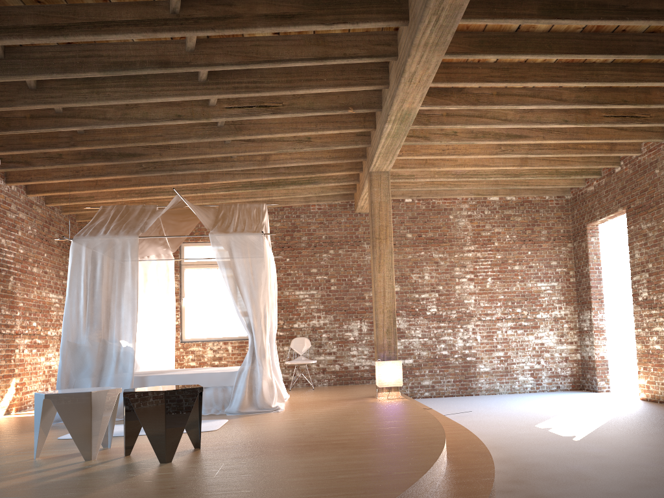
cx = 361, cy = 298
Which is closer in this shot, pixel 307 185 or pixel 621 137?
pixel 621 137

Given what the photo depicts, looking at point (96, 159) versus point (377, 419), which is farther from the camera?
point (96, 159)

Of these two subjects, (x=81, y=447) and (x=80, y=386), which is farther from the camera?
(x=80, y=386)

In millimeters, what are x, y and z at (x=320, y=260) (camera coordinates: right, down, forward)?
(-742, -684, 10435)

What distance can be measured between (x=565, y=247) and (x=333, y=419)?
6.94 m

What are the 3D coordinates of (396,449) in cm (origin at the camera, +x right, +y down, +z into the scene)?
(26, 106, 399)

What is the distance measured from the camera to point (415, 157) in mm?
8294

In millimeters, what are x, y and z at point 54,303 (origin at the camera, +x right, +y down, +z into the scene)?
(-4865, 74, 9084)

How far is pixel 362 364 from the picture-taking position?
10.3 metres

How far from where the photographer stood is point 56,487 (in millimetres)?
3291

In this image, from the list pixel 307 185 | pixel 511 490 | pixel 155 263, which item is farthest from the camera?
pixel 307 185

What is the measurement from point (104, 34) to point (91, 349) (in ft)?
11.5

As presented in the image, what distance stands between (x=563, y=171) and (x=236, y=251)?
19.3 feet

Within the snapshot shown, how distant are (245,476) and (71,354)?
13.4 ft

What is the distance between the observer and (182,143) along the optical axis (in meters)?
7.39

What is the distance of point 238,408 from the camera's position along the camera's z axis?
21.2 feet

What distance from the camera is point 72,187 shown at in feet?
27.4

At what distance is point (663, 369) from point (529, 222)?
12.4ft

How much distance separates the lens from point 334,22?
15.2 feet

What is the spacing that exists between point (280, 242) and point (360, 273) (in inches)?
61.8

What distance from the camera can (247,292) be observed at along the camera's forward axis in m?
6.79

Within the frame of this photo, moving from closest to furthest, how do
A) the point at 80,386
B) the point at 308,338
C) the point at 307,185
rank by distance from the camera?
1. the point at 80,386
2. the point at 307,185
3. the point at 308,338

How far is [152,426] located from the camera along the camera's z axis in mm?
3883
